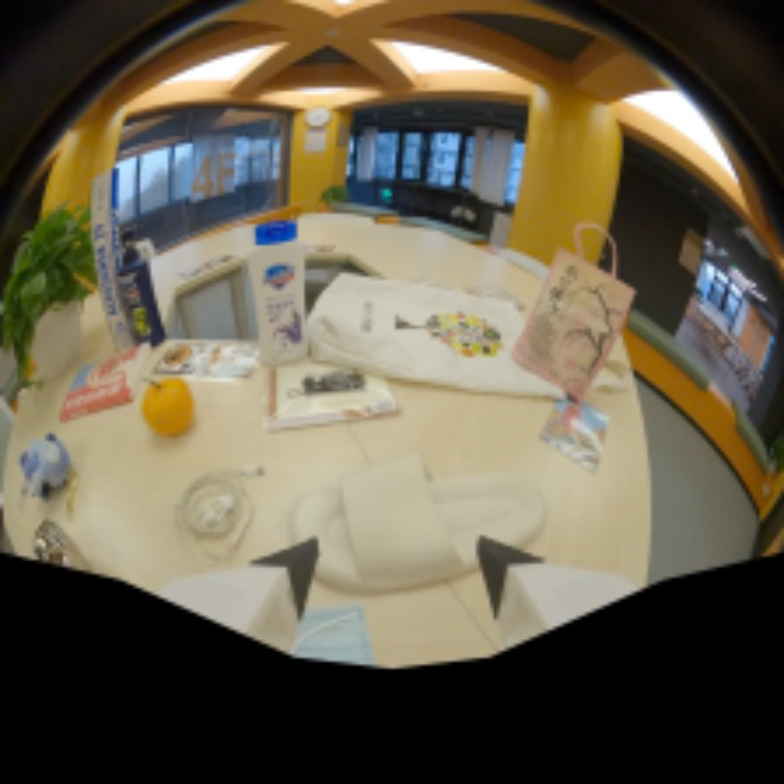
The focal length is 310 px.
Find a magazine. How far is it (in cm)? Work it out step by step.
Pixel: (327, 397)
Endpoints: (271, 398), (385, 384)
Apparent size = sqrt((385 - 271)^2 + (398 - 384)^2) = 115 px
Physical size ≈ 15.2 cm
Distance = focal length * physical size / apparent size = 310 * 15.2 / 115 = 41.0 cm
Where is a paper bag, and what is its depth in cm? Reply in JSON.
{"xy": [572, 323], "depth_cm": 41.7}
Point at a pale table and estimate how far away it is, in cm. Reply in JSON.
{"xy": [589, 519], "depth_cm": 27.7}
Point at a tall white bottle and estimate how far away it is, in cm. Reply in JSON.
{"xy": [281, 295], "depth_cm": 36.2}
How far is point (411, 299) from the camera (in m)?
0.605
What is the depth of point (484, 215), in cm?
394.6
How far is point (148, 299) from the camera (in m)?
0.383
